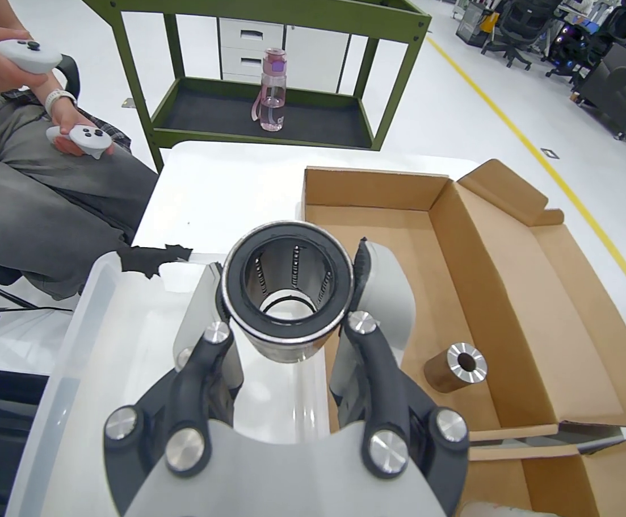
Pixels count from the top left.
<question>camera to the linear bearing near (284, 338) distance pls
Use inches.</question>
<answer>about 3.8 inches</answer>
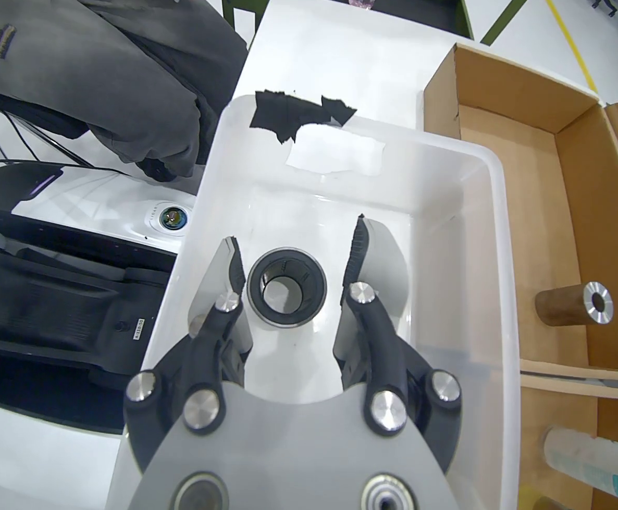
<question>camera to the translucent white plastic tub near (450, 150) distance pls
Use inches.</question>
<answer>about 6.8 inches</answer>
